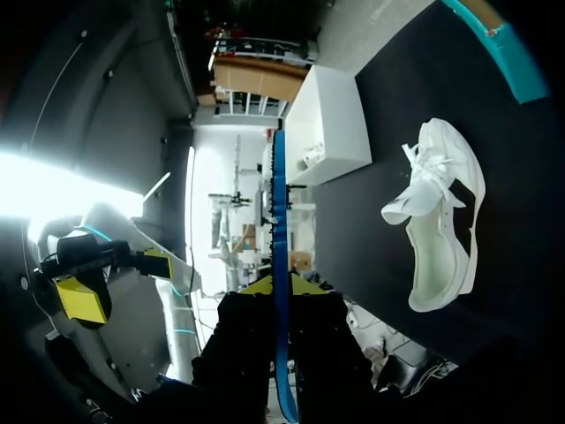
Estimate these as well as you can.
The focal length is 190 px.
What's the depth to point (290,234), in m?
About 4.059 m

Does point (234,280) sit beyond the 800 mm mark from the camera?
Yes

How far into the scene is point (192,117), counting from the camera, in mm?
About 4447 mm

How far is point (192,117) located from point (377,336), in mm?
About 5971 mm

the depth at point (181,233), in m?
About 4.374 m

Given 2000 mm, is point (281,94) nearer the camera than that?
No

